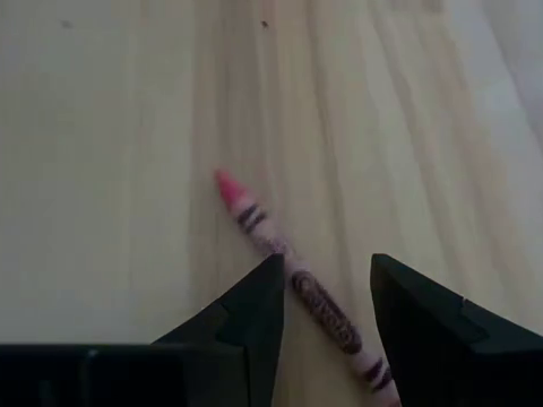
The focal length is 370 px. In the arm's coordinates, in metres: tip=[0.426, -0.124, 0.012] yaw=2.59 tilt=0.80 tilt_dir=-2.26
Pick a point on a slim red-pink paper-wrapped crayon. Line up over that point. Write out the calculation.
Slim red-pink paper-wrapped crayon: at (294, 277)
Going straight down, the gripper lands at: (322, 277)
Offset right in the picture ≈ -0.009 m
Offset up in the picture ≈ -0.001 m
Picture right, in the arm's axes = (cos(yaw), sin(yaw)) = (cos(2.59), sin(2.59)) = (-0.852, 0.524)
Picture up, in the arm's axes = (-sin(yaw), cos(yaw)) = (-0.524, -0.852)
Move = offset right × picture right + offset up × picture up = -0.009 × (-0.852, 0.524) + (-0.001) × (-0.524, -0.852) = (0.008, -0.004) m
New position = tip + move = (0.426, -0.124) + (0.008, -0.004) = (0.434, -0.128) m
Length of the move = √(0.008² + (-0.004)²) = 0.009 m
Lined up already (within 0.02 m)? 0.009 < 0.02, so yes
